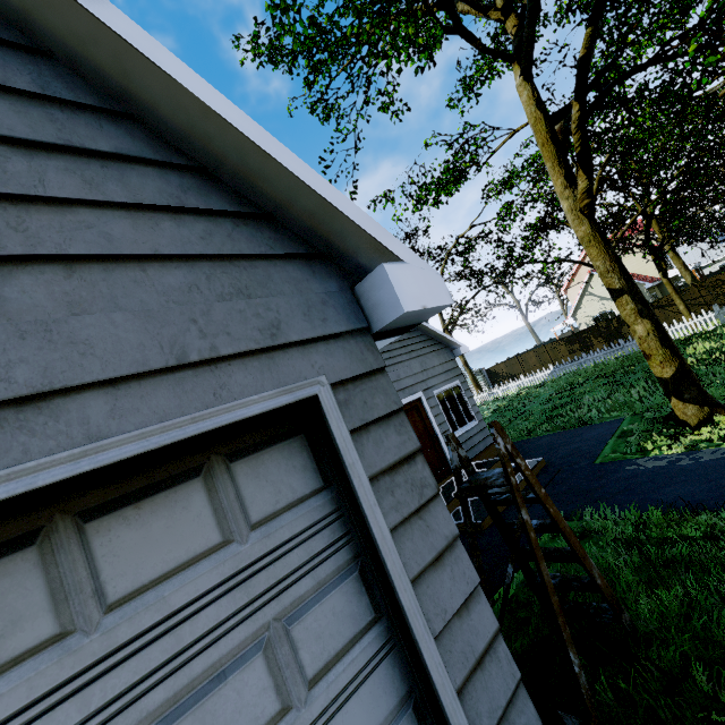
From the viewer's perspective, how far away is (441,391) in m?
10.3

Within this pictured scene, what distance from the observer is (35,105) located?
1462 mm

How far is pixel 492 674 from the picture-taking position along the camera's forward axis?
1767mm

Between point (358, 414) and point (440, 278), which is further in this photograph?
point (440, 278)

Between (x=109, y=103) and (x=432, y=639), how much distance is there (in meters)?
2.83

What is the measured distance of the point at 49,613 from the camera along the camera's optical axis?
1.07 m

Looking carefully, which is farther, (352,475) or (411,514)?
(411,514)

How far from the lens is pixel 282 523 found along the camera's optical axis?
1.56m

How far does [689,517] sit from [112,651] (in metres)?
5.71

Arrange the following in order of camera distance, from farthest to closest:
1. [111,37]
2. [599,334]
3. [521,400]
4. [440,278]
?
1. [599,334]
2. [521,400]
3. [440,278]
4. [111,37]

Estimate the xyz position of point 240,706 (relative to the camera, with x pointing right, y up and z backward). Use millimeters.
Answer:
(-421, -1187, -1252)

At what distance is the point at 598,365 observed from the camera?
19031 millimetres

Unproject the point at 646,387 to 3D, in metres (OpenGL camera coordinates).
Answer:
(8.64, -0.78, -11.03)

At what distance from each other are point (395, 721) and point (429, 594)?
1.62ft

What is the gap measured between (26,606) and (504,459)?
293 cm

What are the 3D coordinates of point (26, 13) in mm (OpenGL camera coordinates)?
(-1355, 1409, -1462)

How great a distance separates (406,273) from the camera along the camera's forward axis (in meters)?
2.05

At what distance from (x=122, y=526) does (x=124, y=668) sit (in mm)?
412

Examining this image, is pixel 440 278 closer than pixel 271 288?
No

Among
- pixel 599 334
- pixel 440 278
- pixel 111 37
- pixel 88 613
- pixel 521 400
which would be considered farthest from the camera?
pixel 599 334

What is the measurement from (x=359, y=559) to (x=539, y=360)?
1465 inches

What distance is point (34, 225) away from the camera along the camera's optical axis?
130 cm

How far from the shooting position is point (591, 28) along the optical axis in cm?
579
